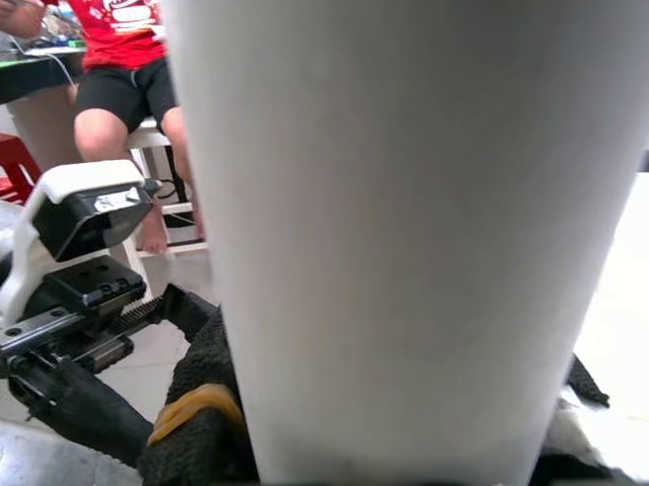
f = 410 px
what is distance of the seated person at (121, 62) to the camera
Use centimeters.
99.3cm.
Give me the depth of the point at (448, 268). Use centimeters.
4.8cm.
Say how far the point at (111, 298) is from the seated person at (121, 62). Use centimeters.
99.7cm.
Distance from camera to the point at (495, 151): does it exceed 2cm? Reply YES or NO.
YES.
